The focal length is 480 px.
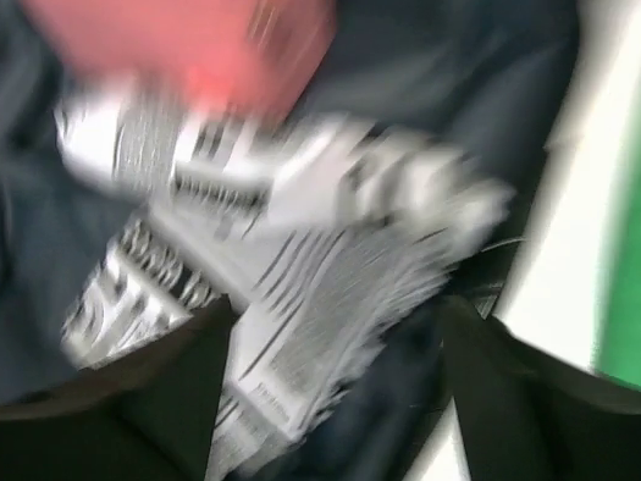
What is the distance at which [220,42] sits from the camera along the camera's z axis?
273 mm

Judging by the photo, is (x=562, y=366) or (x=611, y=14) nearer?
(x=562, y=366)

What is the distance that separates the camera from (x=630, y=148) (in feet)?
1.08

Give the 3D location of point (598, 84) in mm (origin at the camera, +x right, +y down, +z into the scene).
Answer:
(205, -115, 340)

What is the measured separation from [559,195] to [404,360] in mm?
175

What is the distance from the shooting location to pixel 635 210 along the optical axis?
320mm

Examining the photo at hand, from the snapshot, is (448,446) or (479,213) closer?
(479,213)

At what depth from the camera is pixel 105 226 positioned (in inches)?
15.51

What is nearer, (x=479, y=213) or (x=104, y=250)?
(x=479, y=213)

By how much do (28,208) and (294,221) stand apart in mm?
275

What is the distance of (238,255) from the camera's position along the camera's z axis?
33.2 centimetres

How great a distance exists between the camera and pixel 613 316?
317mm

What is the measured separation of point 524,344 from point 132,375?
77mm

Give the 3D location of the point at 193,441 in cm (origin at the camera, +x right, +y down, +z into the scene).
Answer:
(-2.7, 4.4, 10.6)

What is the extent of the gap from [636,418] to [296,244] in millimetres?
272

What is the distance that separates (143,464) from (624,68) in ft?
1.29

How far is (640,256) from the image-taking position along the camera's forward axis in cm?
31.4

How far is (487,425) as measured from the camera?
98 mm

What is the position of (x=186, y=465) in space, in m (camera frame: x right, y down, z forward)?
(-0.028, 0.047, 0.101)

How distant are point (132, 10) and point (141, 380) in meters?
0.26

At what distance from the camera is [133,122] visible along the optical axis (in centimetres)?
27.7

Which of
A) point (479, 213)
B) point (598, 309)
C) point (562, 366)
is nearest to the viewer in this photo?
point (562, 366)

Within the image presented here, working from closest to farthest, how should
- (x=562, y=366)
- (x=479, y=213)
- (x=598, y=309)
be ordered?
(x=562, y=366)
(x=479, y=213)
(x=598, y=309)
